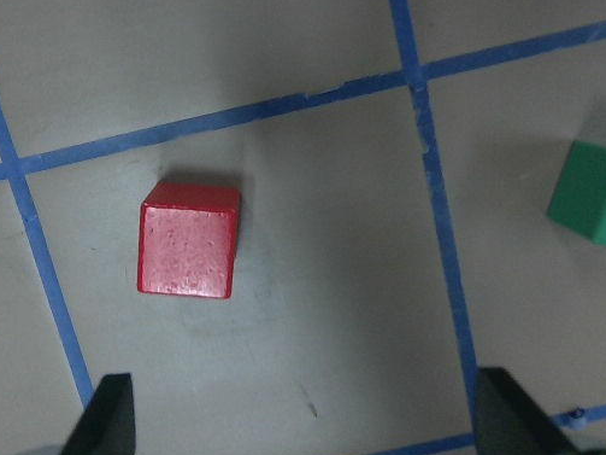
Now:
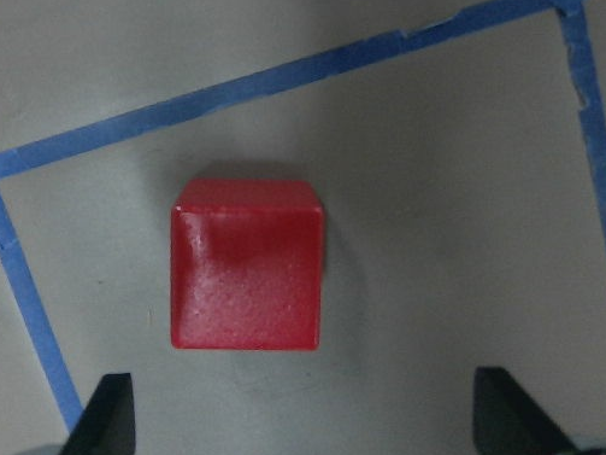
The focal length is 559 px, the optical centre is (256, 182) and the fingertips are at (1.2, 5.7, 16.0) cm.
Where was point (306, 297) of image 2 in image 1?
[224, 265]
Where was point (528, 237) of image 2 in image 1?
[387, 236]
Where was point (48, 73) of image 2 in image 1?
[65, 105]
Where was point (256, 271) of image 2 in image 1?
[193, 247]
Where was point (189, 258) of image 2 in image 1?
[151, 237]
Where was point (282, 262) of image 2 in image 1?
[210, 242]
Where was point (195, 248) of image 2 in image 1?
[155, 230]
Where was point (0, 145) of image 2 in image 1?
[29, 151]
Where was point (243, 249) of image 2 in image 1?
[186, 232]
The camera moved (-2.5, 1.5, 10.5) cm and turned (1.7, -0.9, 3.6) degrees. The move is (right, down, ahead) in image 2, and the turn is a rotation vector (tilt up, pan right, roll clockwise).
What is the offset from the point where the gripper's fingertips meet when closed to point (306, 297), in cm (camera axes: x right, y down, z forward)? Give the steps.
Match in image 1: (224, 265)
Lens distortion: small
Corrected for the turn = (224, 265) rotated by (-1.7, 0.9, -3.6) degrees = (238, 284)
Parallax in x = 238 - 306 = -68 px
Pixels from centre = 238 - 256 = -18 px
Depth = (focal length * move right - pixels from centre * move ahead) / parallax = (559 * (-2.5) - (-18) * 10.5) / (-68) = (-1397.5 - (-189)) / (-68) = -1208.5 / (-68) = 17.8 cm
Right of the camera = (x - centre x) * depth / focal length = (306 - 256) * 17.8 / 559 = 1.6 cm
Down from the camera = (y - centre y) * depth / focal length = (297 - 182) * 17.8 / 559 = 3.7 cm
Offset = (right, down, depth) - fingertips = (1.6, 3.7, 17.8) - (1.2, 5.7, 16.0) = (0.4, -2.0, 1.8) cm
Between the fingers? no
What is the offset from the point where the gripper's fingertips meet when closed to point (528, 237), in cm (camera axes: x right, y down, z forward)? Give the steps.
Match in image 1: (387, 236)
Lens distortion: small
Corrected for the turn = (387, 236) rotated by (-1.7, 0.9, -3.6) degrees = (400, 244)
Parallax in x = 400 - 528 = -128 px
Pixels from centre = 400 - 256 = 144 px
Depth = (focal length * move right - pixels from centre * move ahead) / parallax = (559 * (-2.5) - 144 * 10.5) / (-128) = (-1397.5 - 1512) / (-128) = -2909.5 / (-128) = 22.7 cm
Right of the camera = (x - centre x) * depth / focal length = (528 - 256) * 22.7 / 559 = 11.0 cm
Down from the camera = (y - centre y) * depth / focal length = (237 - 182) * 22.7 / 559 = 2.2 cm
Offset = (right, down, depth) - fingertips = (11.0, 2.2, 22.7) - (1.2, 5.7, 16.0) = (9.8, -3.5, 6.7) cm
Between the fingers? no
